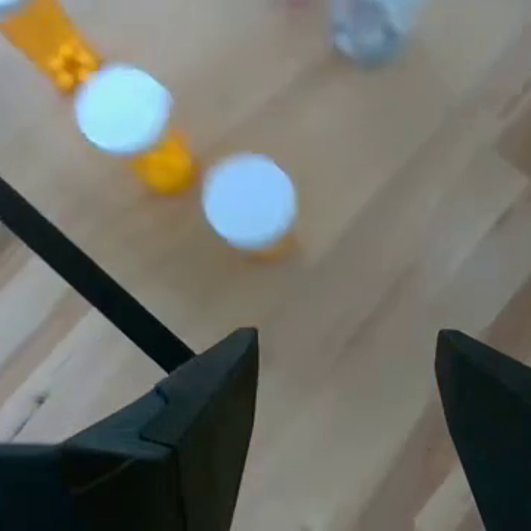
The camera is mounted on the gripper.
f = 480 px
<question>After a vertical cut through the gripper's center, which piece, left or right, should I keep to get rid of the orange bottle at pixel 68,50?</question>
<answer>Right</answer>
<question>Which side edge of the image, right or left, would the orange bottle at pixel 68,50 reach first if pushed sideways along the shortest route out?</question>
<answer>Left</answer>
